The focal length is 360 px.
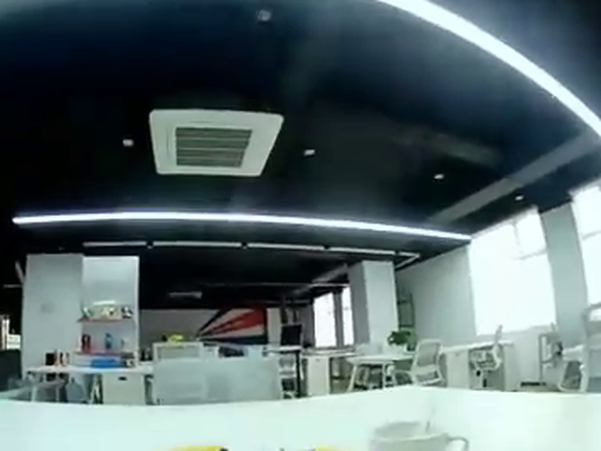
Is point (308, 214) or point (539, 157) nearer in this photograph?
point (539, 157)

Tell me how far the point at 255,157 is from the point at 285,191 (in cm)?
97.3

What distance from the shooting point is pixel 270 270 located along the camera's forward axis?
219.57 inches

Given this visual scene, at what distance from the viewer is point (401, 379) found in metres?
3.952

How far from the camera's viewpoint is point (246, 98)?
8.042ft

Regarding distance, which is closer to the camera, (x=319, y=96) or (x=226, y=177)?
(x=319, y=96)

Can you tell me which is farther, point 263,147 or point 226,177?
point 226,177

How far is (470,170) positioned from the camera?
3647mm

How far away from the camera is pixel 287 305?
5316 millimetres

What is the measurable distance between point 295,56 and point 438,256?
16.258ft

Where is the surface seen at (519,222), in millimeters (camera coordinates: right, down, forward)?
(3373, -187, 4731)

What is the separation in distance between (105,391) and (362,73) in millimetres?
3405

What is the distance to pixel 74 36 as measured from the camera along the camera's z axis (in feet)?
5.212

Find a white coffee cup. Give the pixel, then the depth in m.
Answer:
(416, 448), 0.313 m

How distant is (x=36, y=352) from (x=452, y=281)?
6.794m

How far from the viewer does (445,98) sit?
2569 mm

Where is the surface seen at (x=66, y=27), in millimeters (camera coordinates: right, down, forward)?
(-1286, -1254, 1514)

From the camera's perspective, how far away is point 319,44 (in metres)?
2.066
